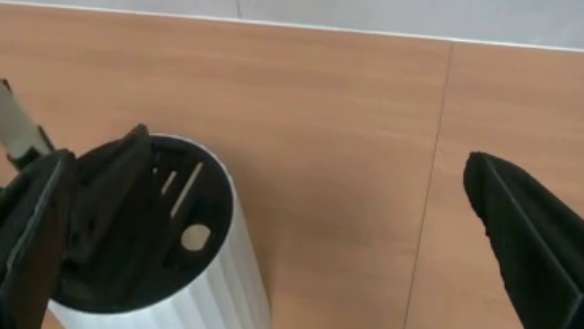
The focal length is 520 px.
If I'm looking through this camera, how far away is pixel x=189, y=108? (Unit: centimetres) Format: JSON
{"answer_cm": 70.5}
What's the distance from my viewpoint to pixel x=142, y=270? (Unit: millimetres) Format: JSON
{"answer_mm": 328}
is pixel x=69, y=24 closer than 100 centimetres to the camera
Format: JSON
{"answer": true}
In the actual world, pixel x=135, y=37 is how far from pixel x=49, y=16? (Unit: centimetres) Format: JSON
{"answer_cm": 17.9}
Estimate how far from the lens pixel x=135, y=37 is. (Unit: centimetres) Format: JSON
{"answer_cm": 79.3}
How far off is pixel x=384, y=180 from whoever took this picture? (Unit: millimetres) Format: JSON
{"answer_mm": 611}
